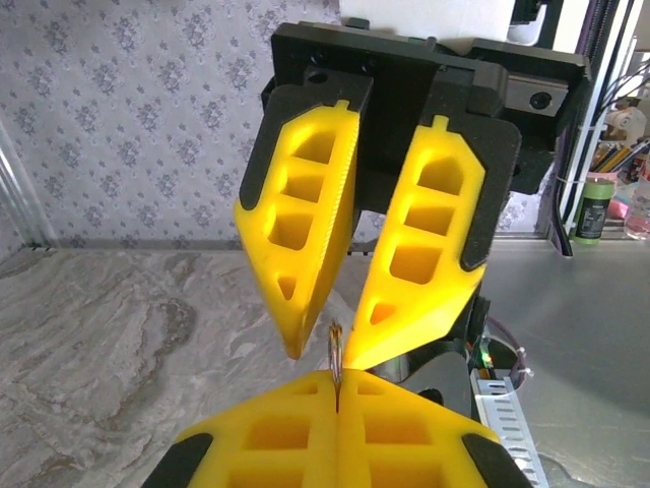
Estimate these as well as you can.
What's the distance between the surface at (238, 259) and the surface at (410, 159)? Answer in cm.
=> 63.6 cm
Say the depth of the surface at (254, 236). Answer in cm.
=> 10.1 cm
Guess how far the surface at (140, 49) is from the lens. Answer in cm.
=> 63.7 cm
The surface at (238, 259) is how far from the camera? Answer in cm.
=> 70.8 cm
